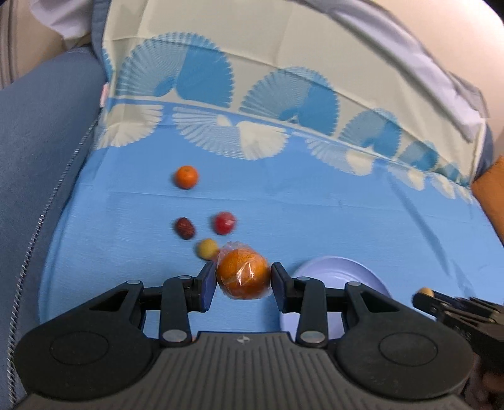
Query: Taking the yellow fruit at pixel (207, 248) as reference, does the lavender plate at pixel (340, 271) lie to the right or left of it in the picture?
Result: right
Query: Is the red fruit at pixel (224, 223) over 6 cm wide?
Result: no
Query: right or left: where does the dark red date at pixel (184, 227) have to go to get to the lavender plate at pixel (340, 271)?
Result: right
Query: To get to the lavender plate at pixel (340, 271) in this view, which way must the red fruit at pixel (224, 223) slide, left or right?
Result: right
